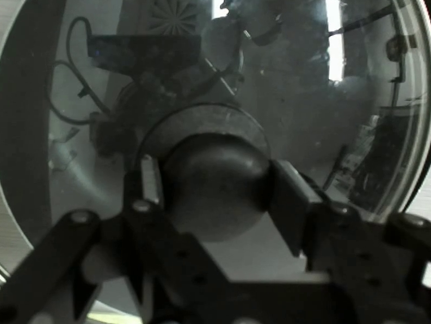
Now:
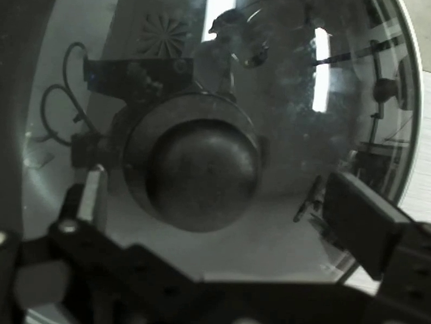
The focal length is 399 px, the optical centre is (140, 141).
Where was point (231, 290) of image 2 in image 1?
on the gripper
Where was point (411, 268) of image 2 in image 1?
on the gripper
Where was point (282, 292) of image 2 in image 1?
on the gripper
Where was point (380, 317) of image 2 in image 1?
on the gripper
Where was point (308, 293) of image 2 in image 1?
on the gripper
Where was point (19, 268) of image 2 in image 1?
on the gripper
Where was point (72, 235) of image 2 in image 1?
on the gripper
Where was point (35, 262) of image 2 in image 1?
on the gripper
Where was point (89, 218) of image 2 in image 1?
on the gripper
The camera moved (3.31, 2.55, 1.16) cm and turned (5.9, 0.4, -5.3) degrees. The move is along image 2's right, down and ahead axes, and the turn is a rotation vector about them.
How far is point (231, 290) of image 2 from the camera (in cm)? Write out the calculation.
Match in image 1: it moves with the camera, so can't triangulate
Estimated depth ≈ 9.3 cm
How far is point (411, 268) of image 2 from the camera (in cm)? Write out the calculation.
Match in image 1: it moves with the camera, so can't triangulate
Estimated depth ≈ 9.3 cm
